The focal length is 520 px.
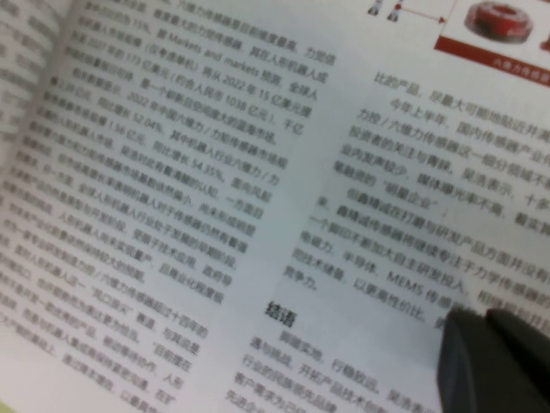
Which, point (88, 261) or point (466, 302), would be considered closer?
point (466, 302)

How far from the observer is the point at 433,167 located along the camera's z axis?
0.433 ft

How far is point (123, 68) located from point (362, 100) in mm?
72

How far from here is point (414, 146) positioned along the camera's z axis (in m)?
0.134

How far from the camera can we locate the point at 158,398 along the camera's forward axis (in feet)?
0.477

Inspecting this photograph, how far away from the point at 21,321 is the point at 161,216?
0.055m

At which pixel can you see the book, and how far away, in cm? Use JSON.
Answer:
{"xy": [258, 215], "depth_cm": 14.3}

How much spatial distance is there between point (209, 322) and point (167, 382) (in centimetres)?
2.0

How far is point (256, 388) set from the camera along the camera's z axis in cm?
13.9

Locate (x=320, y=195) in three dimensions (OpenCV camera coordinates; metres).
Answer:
(0.013, -0.006, 0.139)

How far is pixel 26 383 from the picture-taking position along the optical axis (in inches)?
6.17

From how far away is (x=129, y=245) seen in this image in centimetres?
15.1

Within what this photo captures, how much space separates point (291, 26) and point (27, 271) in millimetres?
107

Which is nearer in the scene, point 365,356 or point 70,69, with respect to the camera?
point 365,356

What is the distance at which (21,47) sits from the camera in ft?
0.531

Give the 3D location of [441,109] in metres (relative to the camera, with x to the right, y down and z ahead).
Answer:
(0.042, -0.027, 0.133)

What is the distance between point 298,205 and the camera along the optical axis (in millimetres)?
140
